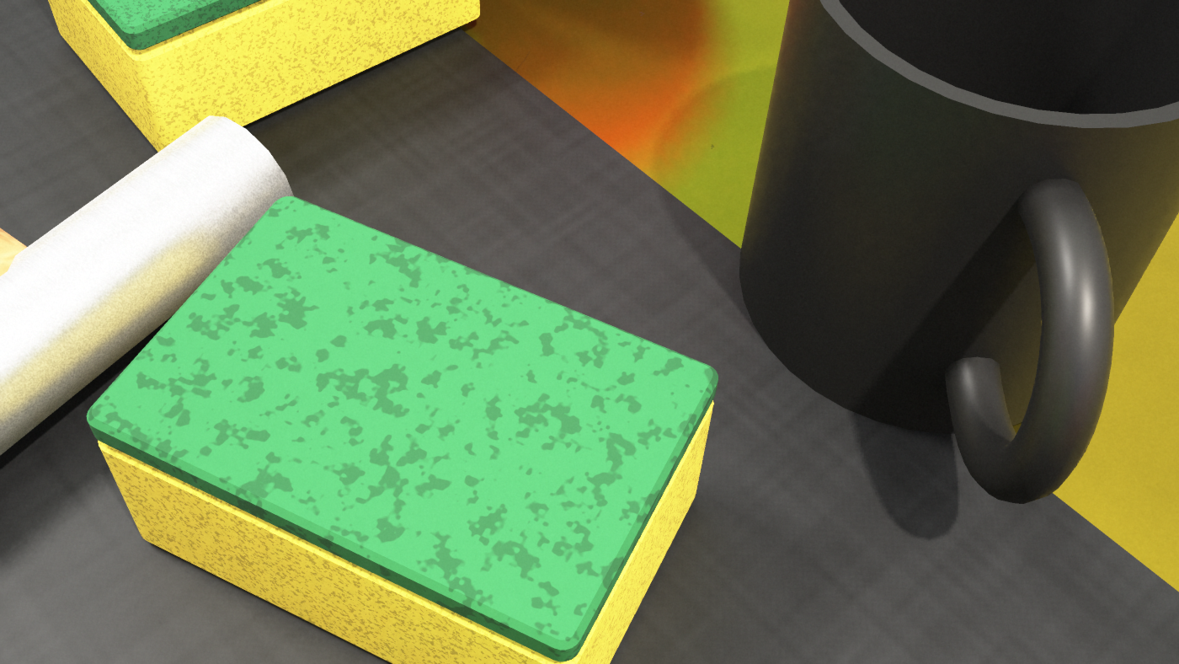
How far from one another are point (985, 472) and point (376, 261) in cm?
10.8

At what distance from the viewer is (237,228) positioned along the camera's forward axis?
25.8cm

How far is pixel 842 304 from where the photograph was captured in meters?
0.24

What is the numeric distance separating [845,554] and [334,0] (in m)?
0.16

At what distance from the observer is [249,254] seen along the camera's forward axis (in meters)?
0.22

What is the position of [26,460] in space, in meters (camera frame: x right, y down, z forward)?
(-0.104, 0.024, 0.242)

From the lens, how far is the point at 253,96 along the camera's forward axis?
0.29m

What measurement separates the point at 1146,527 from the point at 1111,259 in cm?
5.8

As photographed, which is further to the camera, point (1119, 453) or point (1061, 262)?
point (1119, 453)

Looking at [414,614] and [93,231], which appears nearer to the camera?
[414,614]

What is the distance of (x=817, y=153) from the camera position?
222 millimetres

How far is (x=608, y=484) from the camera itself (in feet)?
0.65

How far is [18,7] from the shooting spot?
322 mm

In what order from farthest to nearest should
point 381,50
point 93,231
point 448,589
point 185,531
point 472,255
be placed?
point 381,50, point 472,255, point 93,231, point 185,531, point 448,589

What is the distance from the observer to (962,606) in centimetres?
23.1

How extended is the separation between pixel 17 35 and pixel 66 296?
11.2 centimetres

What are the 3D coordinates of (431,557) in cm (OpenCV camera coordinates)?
(-2.3, 3.3, 19.0)
